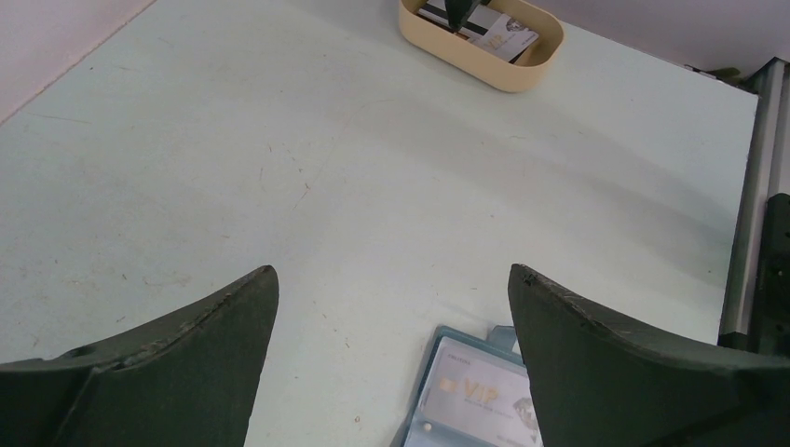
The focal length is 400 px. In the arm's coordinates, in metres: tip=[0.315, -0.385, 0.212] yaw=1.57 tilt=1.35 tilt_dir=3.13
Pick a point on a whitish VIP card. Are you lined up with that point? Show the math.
Whitish VIP card: pixel (475, 395)
Where the gripper would land if it went straight down: (384, 355)
Gap right in the image: about 0.069 m
Gap up in the image: about -0.031 m
Image right, in the arm's axes = (cos(yaw), sin(yaw)) = (cos(1.57), sin(1.57)) = (0.001, 1.000)
Image up, in the arm's axes = (-sin(yaw), cos(yaw)) = (-1.000, 0.001)
Move = gap right * image right + gap up * image up = 0.069 * (0.001, 1.000) + (-0.031) * (-1.000, 0.001) = (0.031, 0.069) m
Target = tip + move = (0.315, -0.385) + (0.031, 0.069) = (0.346, -0.316) m
Length of the move = sqrt(0.031^2 + 0.069^2) = 0.076 m
Lined up (within 0.02 m)? 0.076 >= 0.02, so no
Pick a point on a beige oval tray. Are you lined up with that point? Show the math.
Beige oval tray: pixel (517, 76)
Where the gripper would land if it went straight down: (384, 355)
Gap right in the image: about 0.138 m
Gap up in the image: about 0.281 m
Image right, in the arm's axes = (cos(yaw), sin(yaw)) = (cos(1.57), sin(1.57)) = (0.001, 1.000)
Image up, in the arm's axes = (-sin(yaw), cos(yaw)) = (-1.000, 0.001)
Move = gap right * image right + gap up * image up = 0.138 * (0.001, 1.000) + 0.281 * (-1.000, 0.001) = (-0.281, 0.138) m
Target = tip + move = (0.315, -0.385) + (-0.281, 0.138) = (0.034, -0.247) m
Length of the move = sqrt((-0.281)^2 + 0.138^2) = 0.313 m
Lined up (within 0.02 m)? 0.313 >= 0.02, so no
